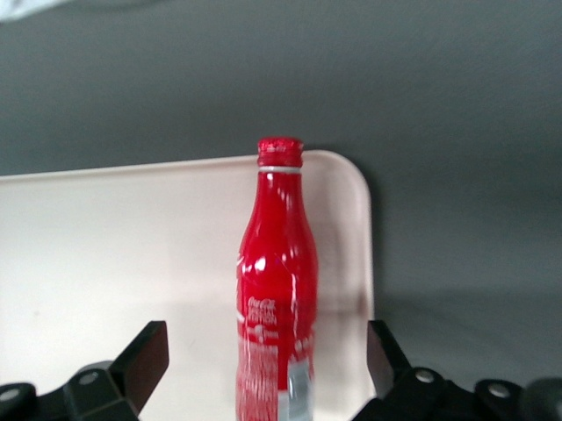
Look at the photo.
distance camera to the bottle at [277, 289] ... 199 millimetres
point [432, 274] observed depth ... 232 millimetres
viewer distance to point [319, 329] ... 250 millimetres
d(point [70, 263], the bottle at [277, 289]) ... 225 millimetres
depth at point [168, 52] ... 280 millimetres
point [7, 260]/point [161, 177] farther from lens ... point [7, 260]
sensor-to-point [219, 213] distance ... 270 millimetres
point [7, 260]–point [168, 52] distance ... 260 millimetres
